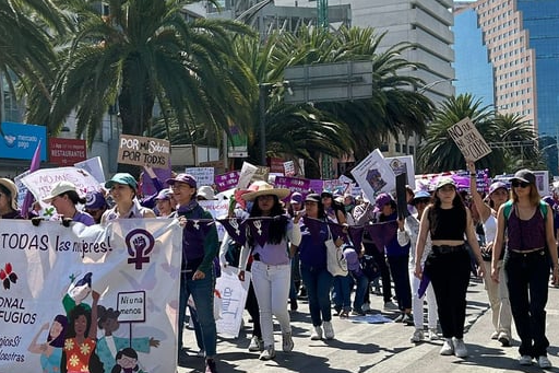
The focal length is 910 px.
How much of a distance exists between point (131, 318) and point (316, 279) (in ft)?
12.6

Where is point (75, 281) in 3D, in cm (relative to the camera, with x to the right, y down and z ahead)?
(-163, 76, 718)

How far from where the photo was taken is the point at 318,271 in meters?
10.5

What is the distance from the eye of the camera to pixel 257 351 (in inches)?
380

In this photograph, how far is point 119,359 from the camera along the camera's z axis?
6.96 m

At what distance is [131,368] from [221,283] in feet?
12.0

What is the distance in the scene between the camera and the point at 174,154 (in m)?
35.9

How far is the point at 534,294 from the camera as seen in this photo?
27.3 ft

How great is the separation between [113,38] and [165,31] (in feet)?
4.60

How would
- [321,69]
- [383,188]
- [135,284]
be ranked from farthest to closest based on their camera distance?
[321,69] > [383,188] > [135,284]

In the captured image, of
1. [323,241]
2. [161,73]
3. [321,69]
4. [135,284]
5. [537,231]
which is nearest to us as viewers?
[135,284]

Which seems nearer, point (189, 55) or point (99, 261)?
point (99, 261)

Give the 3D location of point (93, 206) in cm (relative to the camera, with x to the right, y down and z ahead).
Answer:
(-183, 19, 885)

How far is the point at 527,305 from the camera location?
8.53 m

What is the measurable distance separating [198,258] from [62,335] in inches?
59.5

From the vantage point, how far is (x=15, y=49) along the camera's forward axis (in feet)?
64.0

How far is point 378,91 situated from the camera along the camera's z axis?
39.7m

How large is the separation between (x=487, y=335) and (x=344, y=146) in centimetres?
2700

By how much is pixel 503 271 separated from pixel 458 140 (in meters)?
3.63

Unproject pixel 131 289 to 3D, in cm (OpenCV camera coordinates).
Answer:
(-116, 81, 709)

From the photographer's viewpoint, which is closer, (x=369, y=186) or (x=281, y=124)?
(x=369, y=186)

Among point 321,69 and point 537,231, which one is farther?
point 321,69

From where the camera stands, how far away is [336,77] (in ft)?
108
